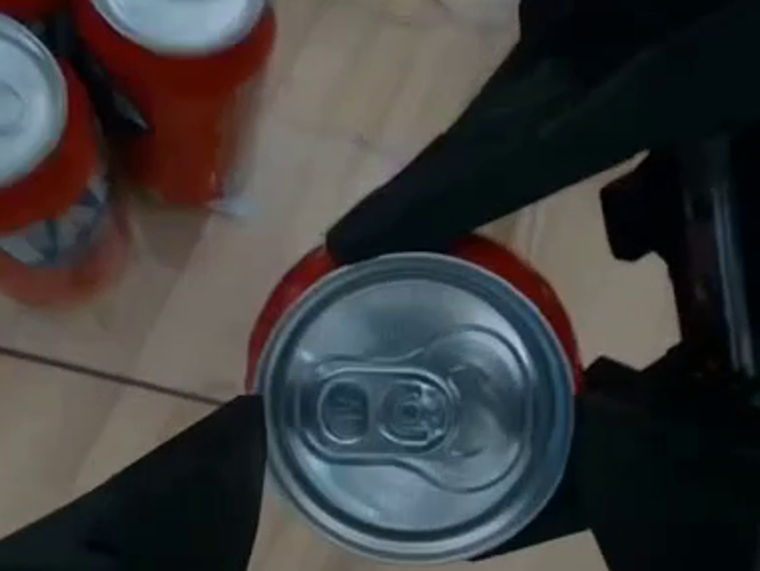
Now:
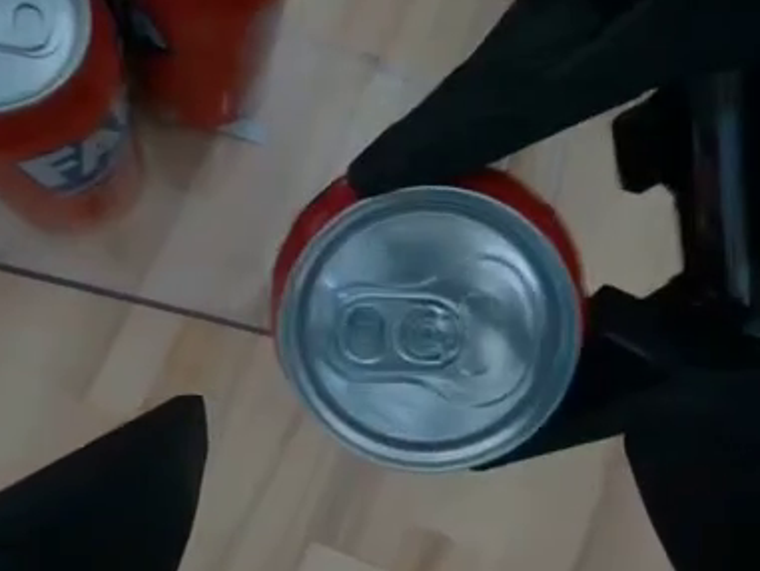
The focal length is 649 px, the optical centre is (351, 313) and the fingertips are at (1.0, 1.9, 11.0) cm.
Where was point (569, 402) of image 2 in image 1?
[565, 486]
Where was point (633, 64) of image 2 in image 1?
[620, 127]
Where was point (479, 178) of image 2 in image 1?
[464, 245]
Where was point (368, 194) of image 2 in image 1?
[346, 262]
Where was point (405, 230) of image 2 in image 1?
[387, 299]
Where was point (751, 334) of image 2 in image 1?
[757, 407]
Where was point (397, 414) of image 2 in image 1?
[383, 500]
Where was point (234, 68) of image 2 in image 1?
[218, 147]
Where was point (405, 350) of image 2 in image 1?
[389, 430]
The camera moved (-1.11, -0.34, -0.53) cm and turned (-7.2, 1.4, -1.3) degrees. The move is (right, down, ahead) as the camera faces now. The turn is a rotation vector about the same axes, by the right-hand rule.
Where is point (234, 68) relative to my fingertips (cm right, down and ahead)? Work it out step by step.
In image 1: (218, 147)
Lens distortion: small
Corrected for the turn = (218, 147) rotated by (7.2, -1.4, 1.3) degrees = (200, 52)
Shift in x = 200 - 234 = -34 px
Pixels from centre = 200 - 351 = -151 px
Depth = (focal length × move right - pixels from centre × move ahead) / shift = (649 × (-1.11) - (-151) × (-0.53)) / (-34) = (-720.39 - 80.03) / (-34) = -800.42 / (-34) = 23.5 cm
Right of the camera = (x - centre x) × depth / focal length = (234 - 351) × 23.5 / 649 = -4.2 cm
Down from the camera = (y - centre y) × depth / focal length = (68 - 313) × 23.5 / 649 = -8.9 cm
From the fingertips = (right, down, depth) - fingertips = (-4.2, -8.9, 23.5) - (1.0, 1.9, 11.0) = (-5.2, -10.8, 12.5) cm
Between the fingers? no
